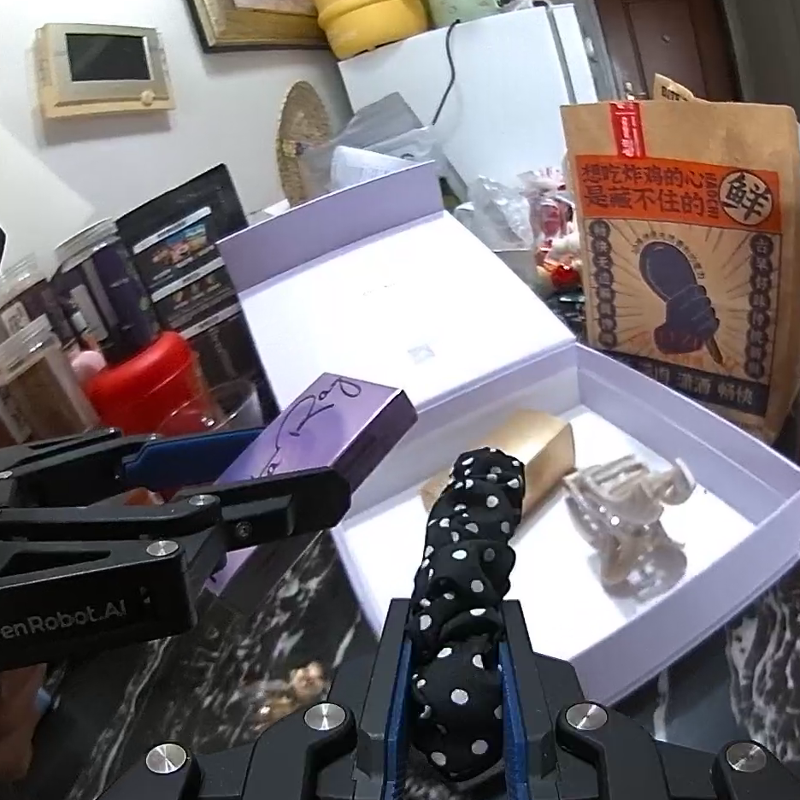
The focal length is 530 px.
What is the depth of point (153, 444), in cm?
16.5
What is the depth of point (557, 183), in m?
0.810
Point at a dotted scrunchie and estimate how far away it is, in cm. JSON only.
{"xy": [454, 630], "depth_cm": 10.5}
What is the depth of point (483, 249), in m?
0.447
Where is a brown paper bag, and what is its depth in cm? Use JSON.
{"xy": [686, 190], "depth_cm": 26.3}
